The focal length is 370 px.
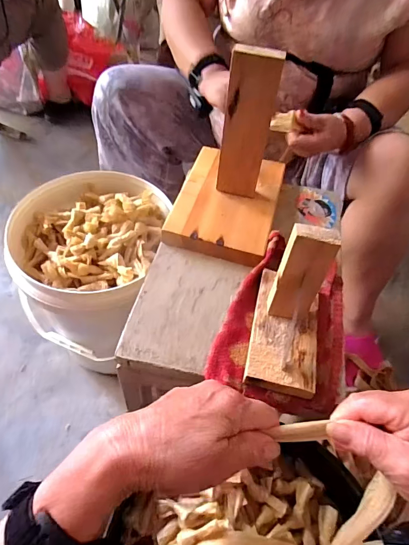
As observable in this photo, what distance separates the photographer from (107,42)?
4.638 ft

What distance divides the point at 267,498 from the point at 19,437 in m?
0.535

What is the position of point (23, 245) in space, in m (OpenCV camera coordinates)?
(-0.336, -0.049, 0.691)

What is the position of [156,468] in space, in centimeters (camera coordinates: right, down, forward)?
(-2.9, 11.9, 22.7)

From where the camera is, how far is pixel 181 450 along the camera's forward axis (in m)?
0.230

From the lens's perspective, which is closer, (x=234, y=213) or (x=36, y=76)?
(x=234, y=213)

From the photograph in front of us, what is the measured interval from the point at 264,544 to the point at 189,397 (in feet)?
0.832

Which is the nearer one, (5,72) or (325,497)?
(325,497)

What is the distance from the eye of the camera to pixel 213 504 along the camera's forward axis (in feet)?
1.328

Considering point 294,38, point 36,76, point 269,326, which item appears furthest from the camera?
point 36,76

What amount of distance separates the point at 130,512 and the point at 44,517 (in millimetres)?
255

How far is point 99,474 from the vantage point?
222 mm

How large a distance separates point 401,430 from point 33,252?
2.102 ft

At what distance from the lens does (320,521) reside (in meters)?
0.445

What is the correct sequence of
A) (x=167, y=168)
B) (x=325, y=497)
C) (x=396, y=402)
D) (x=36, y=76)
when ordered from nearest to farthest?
(x=396, y=402)
(x=325, y=497)
(x=167, y=168)
(x=36, y=76)

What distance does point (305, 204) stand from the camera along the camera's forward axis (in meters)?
0.593

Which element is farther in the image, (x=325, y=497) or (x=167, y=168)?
(x=167, y=168)

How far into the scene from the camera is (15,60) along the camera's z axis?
1.361m

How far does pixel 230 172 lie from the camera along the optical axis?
51.6cm

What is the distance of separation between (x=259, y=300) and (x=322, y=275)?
91 millimetres

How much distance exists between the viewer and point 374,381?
32.23 inches

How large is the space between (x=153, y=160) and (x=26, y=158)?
0.708 m

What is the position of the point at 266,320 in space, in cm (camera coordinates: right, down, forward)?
(7.0, 5.4, 42.0)
